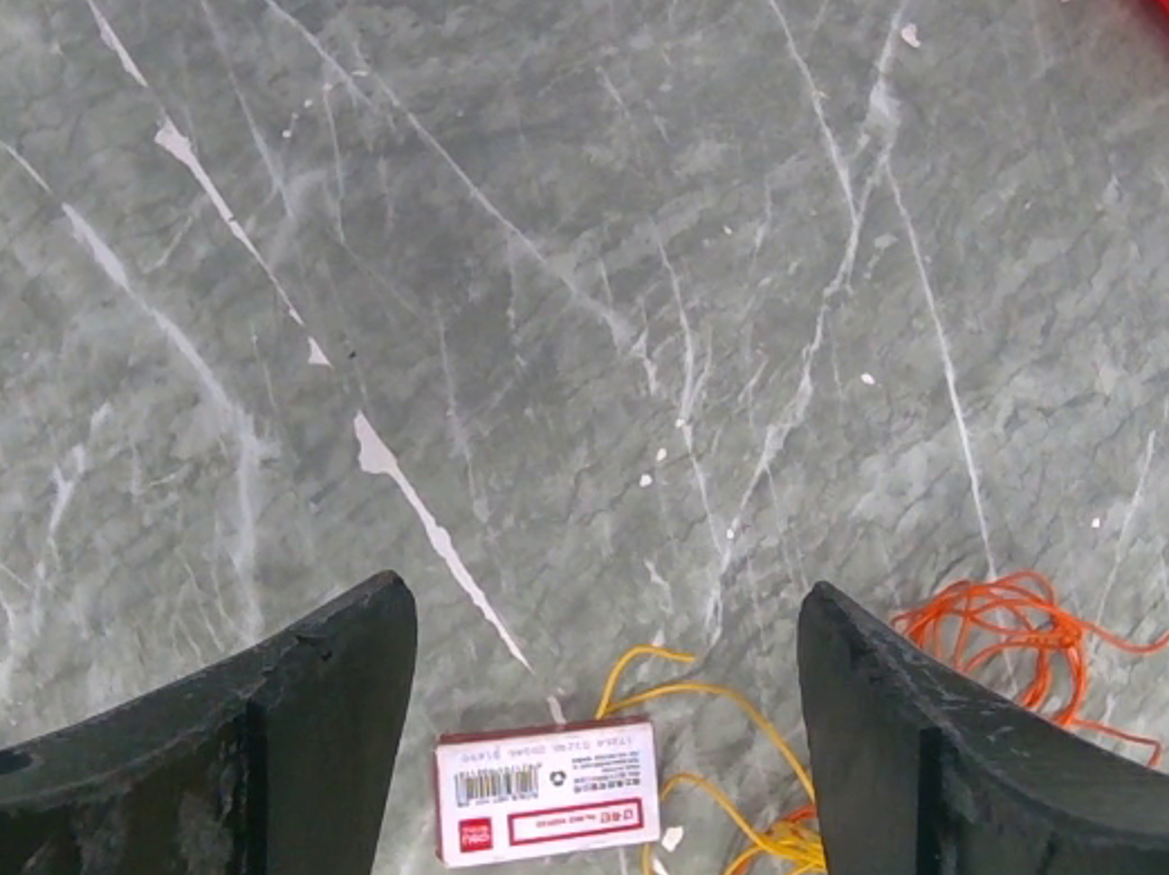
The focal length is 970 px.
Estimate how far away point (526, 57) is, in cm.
34.6
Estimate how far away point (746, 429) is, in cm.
34.9
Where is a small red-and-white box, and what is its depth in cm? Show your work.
Position in the image: (544, 790)
Edge pixels: (438, 802), (656, 780)
Apparent size = √((656 - 438)² + (802 - 780)²) = 219 px
Real size ≈ 6.9 cm
Depth = focal length · real size / apparent size = 970 · 6.9 / 219 = 30.6 cm
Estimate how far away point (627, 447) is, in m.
0.339
